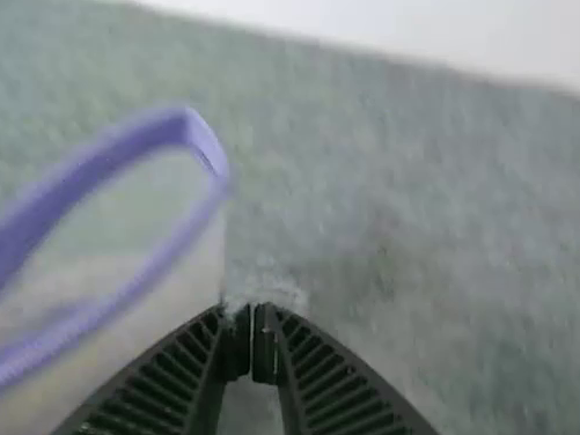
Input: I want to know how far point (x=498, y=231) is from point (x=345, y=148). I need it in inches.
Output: 5.3 in
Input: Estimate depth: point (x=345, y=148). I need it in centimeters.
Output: 42.6 cm
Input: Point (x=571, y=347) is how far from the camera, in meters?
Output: 0.330 m
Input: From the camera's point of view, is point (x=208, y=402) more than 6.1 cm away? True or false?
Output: true
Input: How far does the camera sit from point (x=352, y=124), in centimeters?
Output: 44.2 cm
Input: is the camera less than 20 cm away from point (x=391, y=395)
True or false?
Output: true
